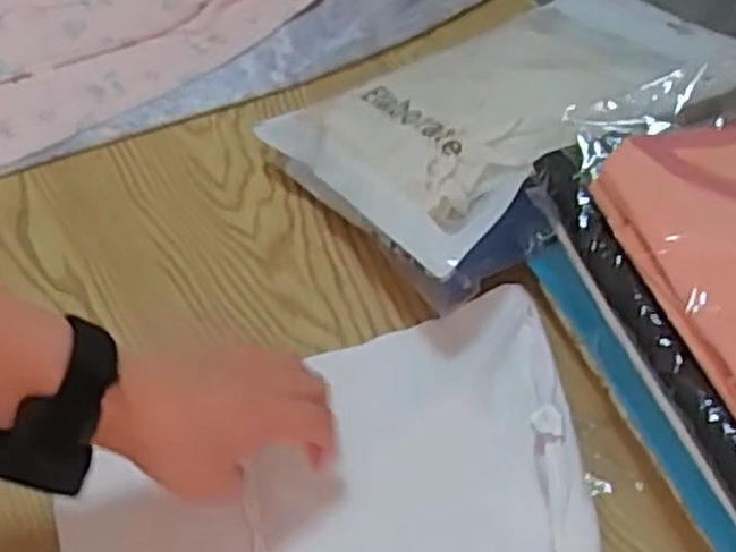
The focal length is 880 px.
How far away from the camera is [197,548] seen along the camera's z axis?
544mm

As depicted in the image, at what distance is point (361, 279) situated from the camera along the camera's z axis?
633 mm

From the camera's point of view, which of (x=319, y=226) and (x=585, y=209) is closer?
(x=585, y=209)

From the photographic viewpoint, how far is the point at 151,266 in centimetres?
66.2

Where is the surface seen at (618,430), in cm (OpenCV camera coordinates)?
(15.8, 9.7, 54.9)

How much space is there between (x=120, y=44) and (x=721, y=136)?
1.734 feet

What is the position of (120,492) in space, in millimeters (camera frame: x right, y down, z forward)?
(-155, 136, 545)

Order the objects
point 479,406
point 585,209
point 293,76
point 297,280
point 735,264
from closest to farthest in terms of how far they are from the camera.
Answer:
point 735,264 → point 585,209 → point 479,406 → point 297,280 → point 293,76

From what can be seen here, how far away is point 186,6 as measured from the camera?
81.0cm

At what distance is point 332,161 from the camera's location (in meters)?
0.62

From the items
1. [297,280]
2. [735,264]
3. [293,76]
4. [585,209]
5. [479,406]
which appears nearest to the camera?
[735,264]

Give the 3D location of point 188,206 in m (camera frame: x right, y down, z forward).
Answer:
(-0.140, -0.054, 0.691)

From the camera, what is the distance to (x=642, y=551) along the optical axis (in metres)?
0.51

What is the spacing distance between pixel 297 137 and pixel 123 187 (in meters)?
0.15

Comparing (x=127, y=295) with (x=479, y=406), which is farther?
(x=127, y=295)

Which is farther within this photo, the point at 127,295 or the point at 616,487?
the point at 127,295

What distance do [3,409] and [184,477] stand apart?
0.10 meters

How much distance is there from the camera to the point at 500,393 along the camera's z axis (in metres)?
0.57

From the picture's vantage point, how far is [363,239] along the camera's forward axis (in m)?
0.64

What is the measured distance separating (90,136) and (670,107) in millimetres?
461

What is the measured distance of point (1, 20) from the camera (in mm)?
813

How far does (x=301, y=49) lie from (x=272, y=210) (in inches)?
6.49

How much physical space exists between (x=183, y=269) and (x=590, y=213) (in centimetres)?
30.7
